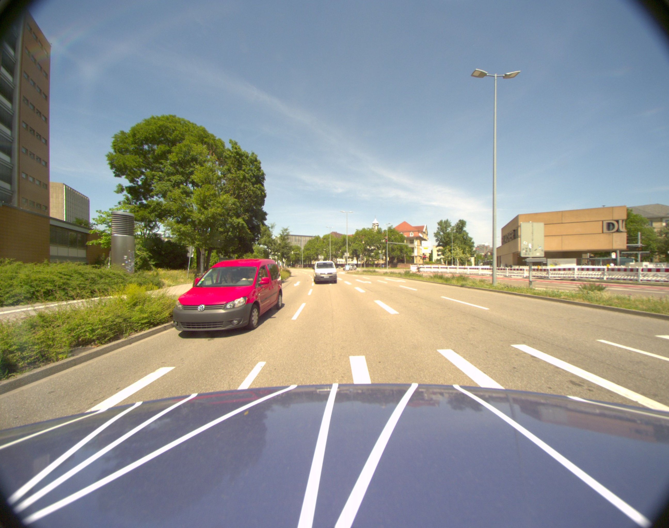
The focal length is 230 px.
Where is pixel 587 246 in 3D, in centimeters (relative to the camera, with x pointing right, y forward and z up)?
(2844, 2651, 226)

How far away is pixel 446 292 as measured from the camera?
12.9 meters

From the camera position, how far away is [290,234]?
32139 mm

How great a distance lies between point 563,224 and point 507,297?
26232 mm

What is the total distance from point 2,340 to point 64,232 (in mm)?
23641

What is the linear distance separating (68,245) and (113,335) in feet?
77.3

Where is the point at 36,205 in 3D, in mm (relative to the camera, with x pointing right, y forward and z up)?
(-45340, 35609, 9257)

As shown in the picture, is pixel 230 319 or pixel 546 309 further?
pixel 546 309

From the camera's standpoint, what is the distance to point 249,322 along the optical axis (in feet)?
17.9

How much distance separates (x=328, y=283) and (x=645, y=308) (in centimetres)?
1747

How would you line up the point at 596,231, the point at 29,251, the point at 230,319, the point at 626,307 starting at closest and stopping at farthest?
the point at 230,319
the point at 626,307
the point at 29,251
the point at 596,231

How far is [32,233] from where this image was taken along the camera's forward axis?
623 inches

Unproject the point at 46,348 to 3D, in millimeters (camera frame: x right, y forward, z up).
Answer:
(-4573, 3709, -1300)

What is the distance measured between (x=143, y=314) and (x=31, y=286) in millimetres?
7415

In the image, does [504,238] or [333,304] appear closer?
[333,304]

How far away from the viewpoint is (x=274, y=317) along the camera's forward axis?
7712mm

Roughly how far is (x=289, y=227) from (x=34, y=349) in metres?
29.4

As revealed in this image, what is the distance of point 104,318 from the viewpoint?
495cm

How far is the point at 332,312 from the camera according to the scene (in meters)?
8.31

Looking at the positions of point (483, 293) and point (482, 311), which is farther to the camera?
point (483, 293)

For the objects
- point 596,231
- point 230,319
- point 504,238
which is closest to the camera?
point 230,319

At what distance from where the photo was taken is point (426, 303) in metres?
9.64

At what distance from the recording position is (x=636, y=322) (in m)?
5.98
